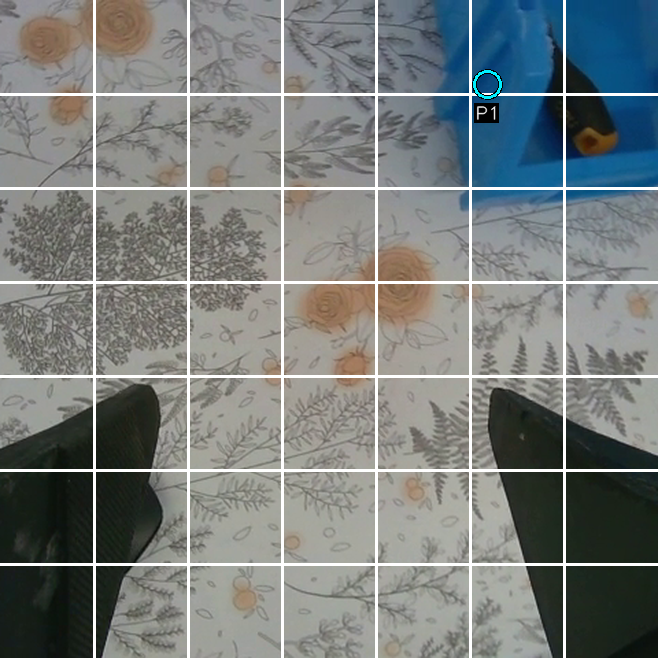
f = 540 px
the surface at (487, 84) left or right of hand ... Right.
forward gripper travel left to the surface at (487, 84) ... 17 cm.
